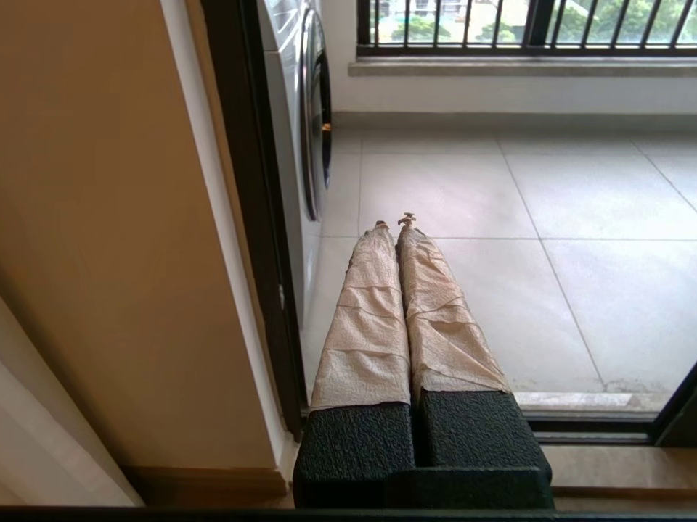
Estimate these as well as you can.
**What margin of depth does the surface at (454, 164) have over the surface at (663, 416)?**
0.79 metres.

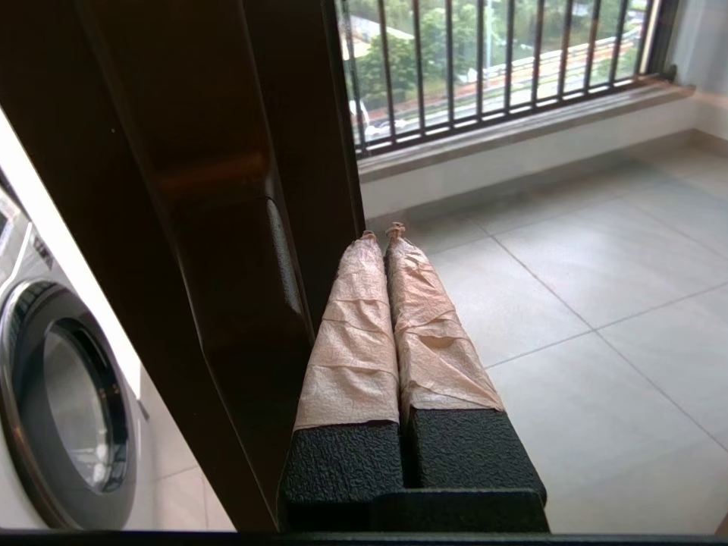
**What margin of depth does the surface at (571, 203) have over the surface at (684, 426)?**
0.71 metres.

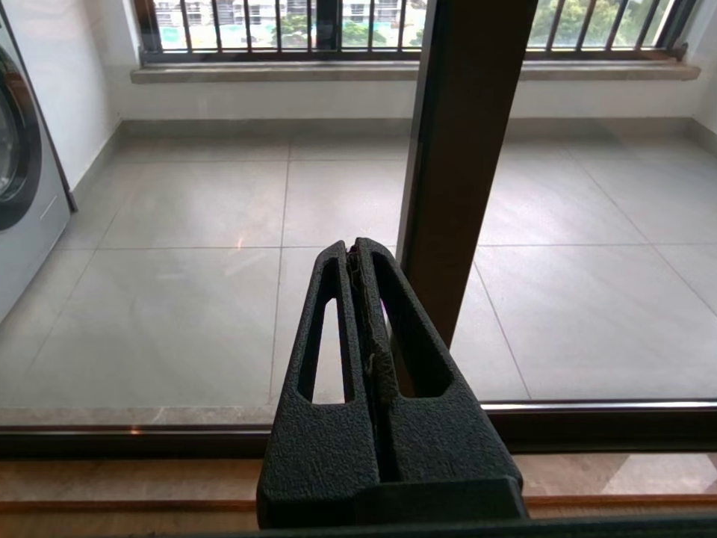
**What margin of depth does the surface at (119, 289) have over the surface at (124, 475)?**
0.36 metres.

